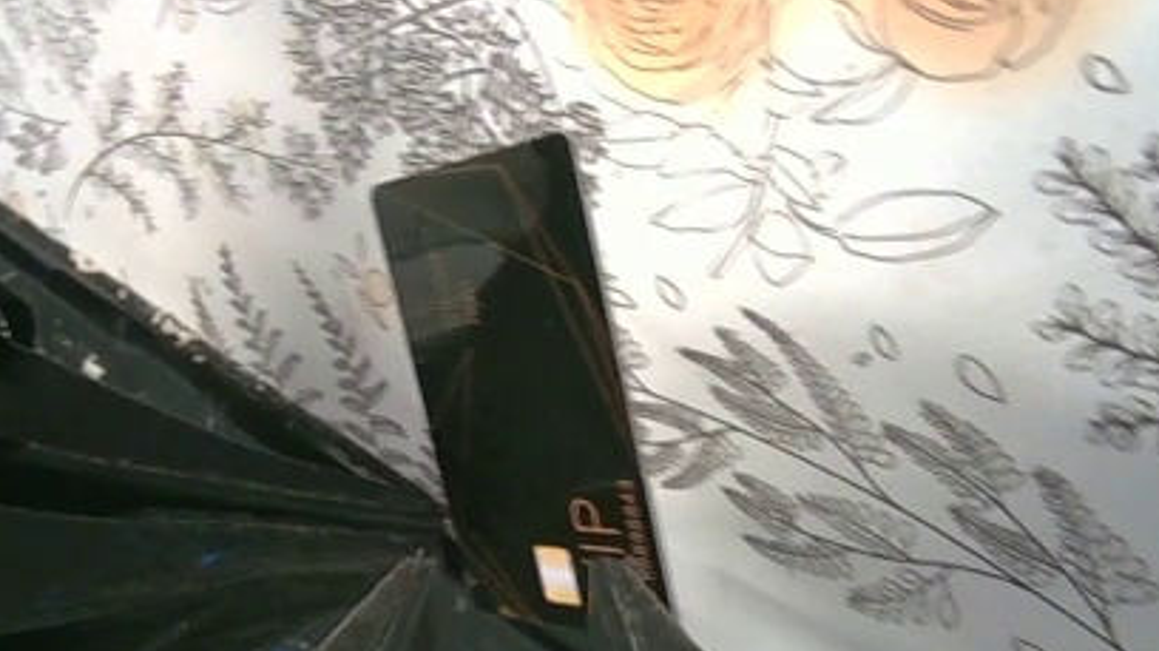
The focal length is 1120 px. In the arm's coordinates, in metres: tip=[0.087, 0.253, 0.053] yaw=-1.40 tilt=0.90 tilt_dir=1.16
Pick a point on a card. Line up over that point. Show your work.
Card: pixel (492, 254)
Where the gripper would land: (697, 498)
Error right in the image ~ -0.046 m
Error up in the image ~ 0.030 m
Image right, in the arm's axes = (cos(yaw), sin(yaw)) = (cos(-1.40), sin(-1.40)) = (0.170, -0.985)
Image up, in the arm's axes = (-sin(yaw), cos(yaw)) = (0.985, 0.170)
Move = error right * image right + error up * image up = -0.046 * (0.170, -0.985) + 0.030 * (0.985, 0.170) = (0.022, 0.050) m
Goal = tip + move = (0.087, 0.253) + (0.022, 0.050) = (0.109, 0.303) m
Length of the move = sqrt(0.022**2 + 0.050**2) = 0.055 m
Already lined up (within 0.02 m)? 0.055 >= 0.02, so no
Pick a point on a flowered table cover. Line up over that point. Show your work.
Flowered table cover: pixel (984, 83)
Where the gripper would land: (697, 498)
Error right in the image ~ 0.035 m
Error up in the image ~ 0.065 m
Image right, in the arm's axes = (cos(yaw), sin(yaw)) = (cos(-1.40), sin(-1.40)) = (0.170, -0.985)
Image up, in the arm's axes = (-sin(yaw), cos(yaw)) = (0.985, 0.170)
Move = error right * image right + error up * image up = 0.035 * (0.170, -0.985) + 0.065 * (0.985, 0.170) = (0.070, -0.023) m
Goal = tip + move = (0.087, 0.253) + (0.070, -0.023) = (0.157, 0.230) m
Length of the move = sqrt(0.070**2 + (-0.023)**2) = 0.074 m
Already lined up (within 0.02 m)? 0.074 >= 0.02, so no
